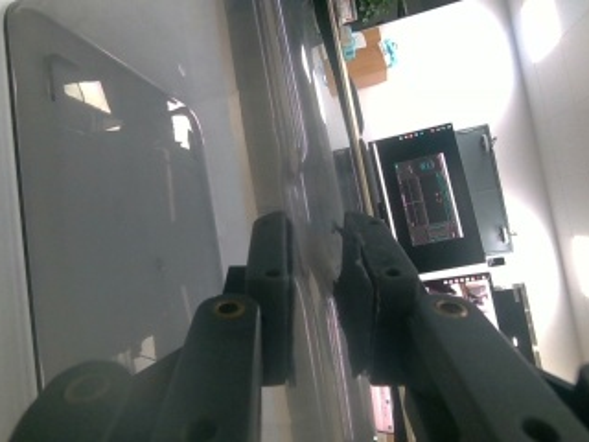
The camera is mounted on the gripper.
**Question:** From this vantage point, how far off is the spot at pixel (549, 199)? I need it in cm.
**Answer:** 378.9 centimeters

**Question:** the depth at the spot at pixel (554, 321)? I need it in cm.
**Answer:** 382.8 centimeters

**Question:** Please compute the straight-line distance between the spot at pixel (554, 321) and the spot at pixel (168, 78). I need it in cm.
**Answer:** 449.3 centimeters

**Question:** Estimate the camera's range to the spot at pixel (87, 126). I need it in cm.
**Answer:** 18.1 centimeters

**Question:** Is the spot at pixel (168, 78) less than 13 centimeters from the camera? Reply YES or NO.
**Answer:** NO

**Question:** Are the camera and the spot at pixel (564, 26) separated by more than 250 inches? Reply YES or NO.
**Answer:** NO

